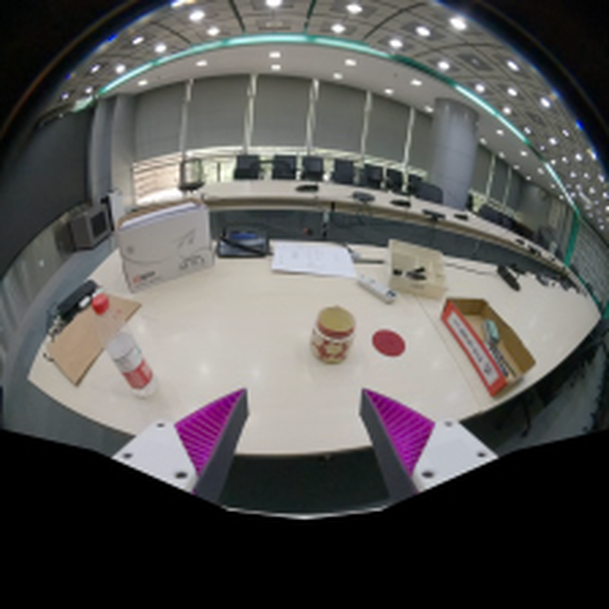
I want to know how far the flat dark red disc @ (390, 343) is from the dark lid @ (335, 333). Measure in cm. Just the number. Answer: 19.1
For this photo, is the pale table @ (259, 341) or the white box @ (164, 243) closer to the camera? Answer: pale table
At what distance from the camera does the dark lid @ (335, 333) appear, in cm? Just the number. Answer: 45.3
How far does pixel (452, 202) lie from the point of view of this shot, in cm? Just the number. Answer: 346.7
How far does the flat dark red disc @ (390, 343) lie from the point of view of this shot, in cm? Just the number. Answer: 56.0
